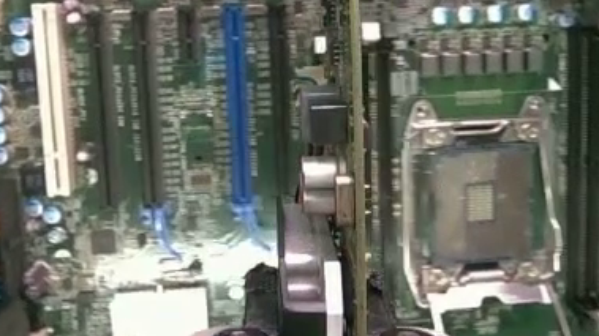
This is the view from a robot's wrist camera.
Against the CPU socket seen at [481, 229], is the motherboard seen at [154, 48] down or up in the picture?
Up
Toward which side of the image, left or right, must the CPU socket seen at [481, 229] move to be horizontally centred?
Left
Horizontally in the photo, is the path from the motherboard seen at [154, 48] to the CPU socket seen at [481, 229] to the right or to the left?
Right
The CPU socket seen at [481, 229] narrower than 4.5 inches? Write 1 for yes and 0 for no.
1
